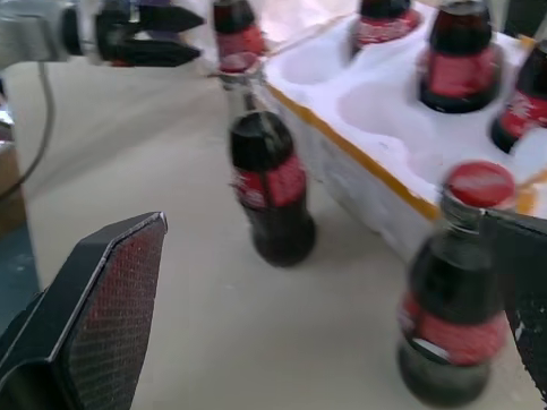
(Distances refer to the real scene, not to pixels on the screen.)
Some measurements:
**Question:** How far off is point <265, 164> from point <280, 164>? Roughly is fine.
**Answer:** Straight line: 1 centimetre.

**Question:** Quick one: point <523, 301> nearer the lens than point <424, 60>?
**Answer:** Yep

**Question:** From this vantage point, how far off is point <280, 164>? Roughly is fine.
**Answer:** 30 centimetres, roughly.

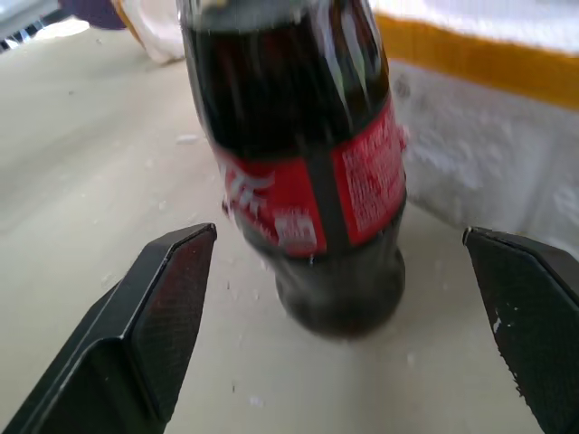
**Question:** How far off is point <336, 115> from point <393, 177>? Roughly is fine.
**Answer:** Straight line: 3 centimetres.

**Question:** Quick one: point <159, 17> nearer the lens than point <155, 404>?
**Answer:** Nope

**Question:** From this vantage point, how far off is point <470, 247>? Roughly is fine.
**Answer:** 10 centimetres, roughly.

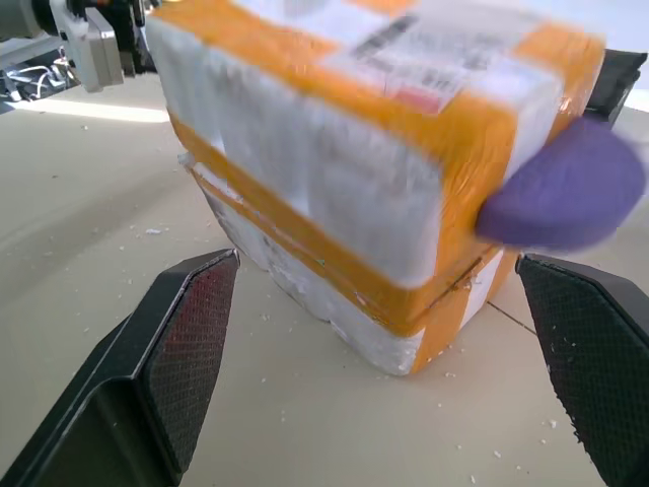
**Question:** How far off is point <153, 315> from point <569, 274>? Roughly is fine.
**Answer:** Straight line: 8 centimetres.

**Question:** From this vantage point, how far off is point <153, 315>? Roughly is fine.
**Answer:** 7 centimetres, roughly.

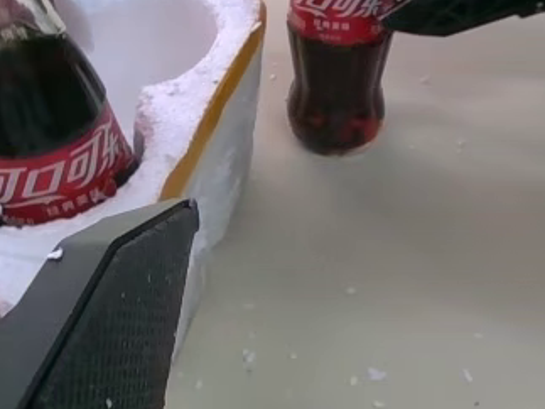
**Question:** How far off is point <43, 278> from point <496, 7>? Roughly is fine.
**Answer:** Straight line: 27 centimetres.

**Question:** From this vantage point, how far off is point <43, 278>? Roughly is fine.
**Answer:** 8 centimetres, roughly.

